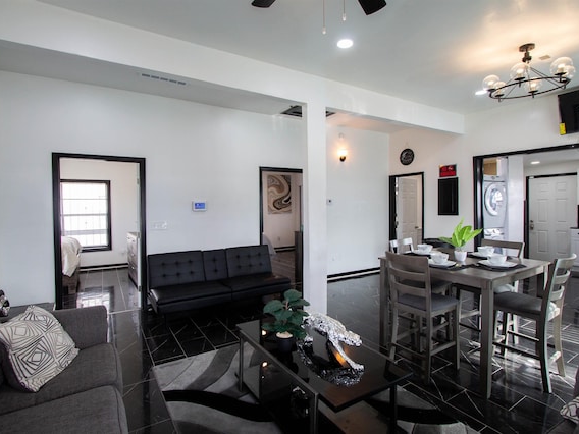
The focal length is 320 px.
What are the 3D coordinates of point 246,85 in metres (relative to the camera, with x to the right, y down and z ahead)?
(-0.48, -1.46, 3.49)

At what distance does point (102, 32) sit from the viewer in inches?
108

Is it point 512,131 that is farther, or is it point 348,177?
point 348,177

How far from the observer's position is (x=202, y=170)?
4.83 metres

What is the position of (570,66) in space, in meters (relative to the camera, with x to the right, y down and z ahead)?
(2.61, -1.40, 2.95)

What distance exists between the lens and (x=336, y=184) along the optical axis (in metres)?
6.30

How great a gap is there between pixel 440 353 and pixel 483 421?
0.96m

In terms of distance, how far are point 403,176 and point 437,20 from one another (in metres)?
4.35

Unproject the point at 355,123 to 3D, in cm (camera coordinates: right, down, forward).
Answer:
(128, -181, 616)

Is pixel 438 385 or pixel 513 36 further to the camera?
pixel 513 36

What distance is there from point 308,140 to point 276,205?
6.01 metres

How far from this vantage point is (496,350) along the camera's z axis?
10.2 ft

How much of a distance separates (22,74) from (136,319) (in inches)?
127

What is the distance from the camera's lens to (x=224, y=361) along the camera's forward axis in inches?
117

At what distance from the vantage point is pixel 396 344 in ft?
9.27

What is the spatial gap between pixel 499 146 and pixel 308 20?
4277 millimetres

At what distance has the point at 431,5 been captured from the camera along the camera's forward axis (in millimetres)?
2609

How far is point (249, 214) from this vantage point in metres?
5.25

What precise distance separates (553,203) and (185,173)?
820 cm

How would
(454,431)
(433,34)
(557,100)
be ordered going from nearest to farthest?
(454,431) → (433,34) → (557,100)

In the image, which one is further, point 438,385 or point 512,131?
point 512,131

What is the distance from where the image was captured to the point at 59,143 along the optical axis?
390 centimetres

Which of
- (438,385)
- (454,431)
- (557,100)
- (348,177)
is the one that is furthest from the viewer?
(348,177)
